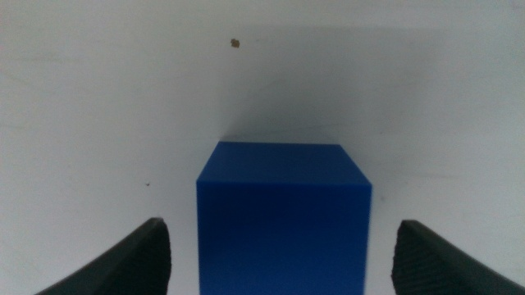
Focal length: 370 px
finger-to-blue cube gap	18 mm
